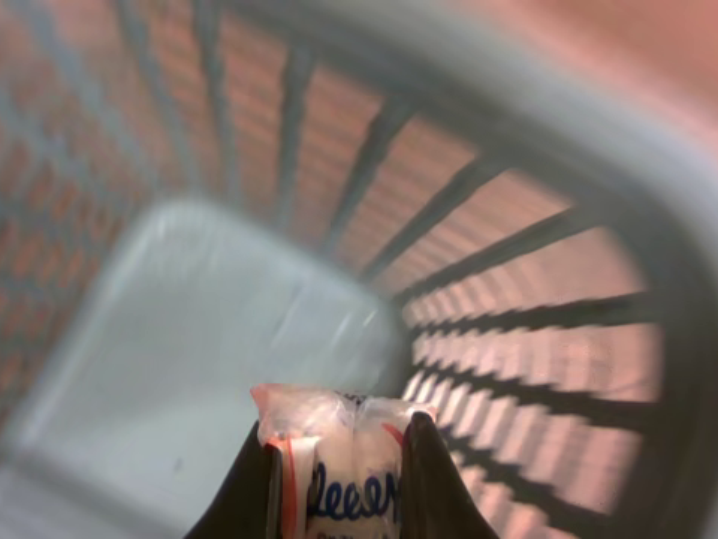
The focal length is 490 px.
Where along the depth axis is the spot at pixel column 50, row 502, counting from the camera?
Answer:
32.5 cm.
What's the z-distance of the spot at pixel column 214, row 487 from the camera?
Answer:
34.1 cm.
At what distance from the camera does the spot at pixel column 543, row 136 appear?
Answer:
13.6 cm.
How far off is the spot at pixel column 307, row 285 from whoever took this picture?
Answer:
36.8 cm.
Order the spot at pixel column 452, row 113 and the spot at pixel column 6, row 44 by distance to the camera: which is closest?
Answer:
The spot at pixel column 452, row 113.
